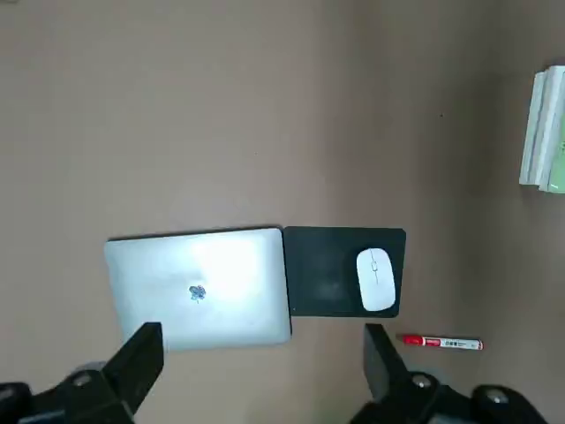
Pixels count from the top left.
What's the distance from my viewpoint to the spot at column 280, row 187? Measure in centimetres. roughly 56.9 centimetres
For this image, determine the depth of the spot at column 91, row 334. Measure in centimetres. roughly 62.6 centimetres
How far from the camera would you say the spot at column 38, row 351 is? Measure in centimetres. roughly 63.5 centimetres
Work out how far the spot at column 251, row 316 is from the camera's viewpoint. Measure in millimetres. roughly 607 millimetres
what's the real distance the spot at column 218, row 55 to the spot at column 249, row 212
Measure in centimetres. roughly 25.2 centimetres
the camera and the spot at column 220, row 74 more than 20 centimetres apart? yep
